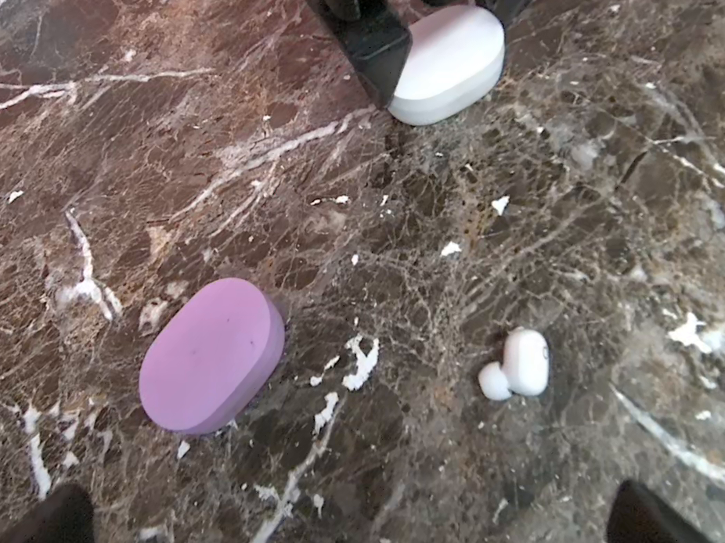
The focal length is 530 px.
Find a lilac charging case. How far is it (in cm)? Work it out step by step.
Pixel: (211, 360)
Opposite edges: (168, 322), (253, 396)
Span in the image = sqrt((253 - 168)**2 + (396 - 322)**2) = 113 px
Actual span ~ 4.4 cm
Distance from the camera = focal length * actual span / span in the image = 530 * 4.4 / 113 = 20.6 cm
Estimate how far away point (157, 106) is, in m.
0.300
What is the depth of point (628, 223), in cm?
20.8
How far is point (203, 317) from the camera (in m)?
0.208
